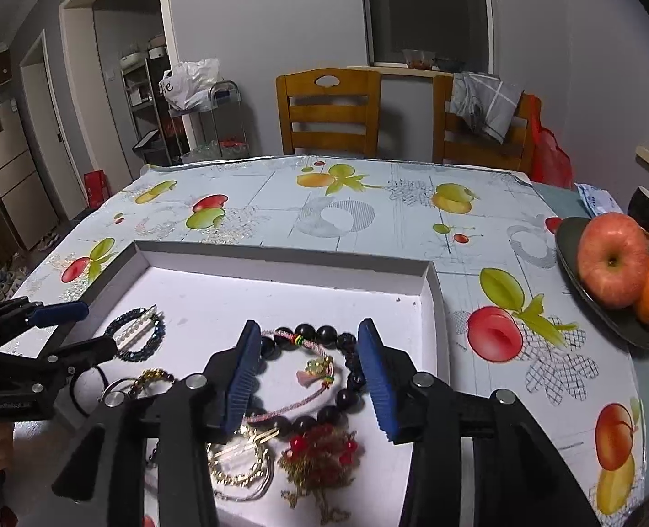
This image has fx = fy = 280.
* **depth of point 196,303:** 22.8 cm.
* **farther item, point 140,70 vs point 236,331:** Point 140,70.
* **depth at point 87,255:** 30.5 cm.
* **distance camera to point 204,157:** 102.2 cm.
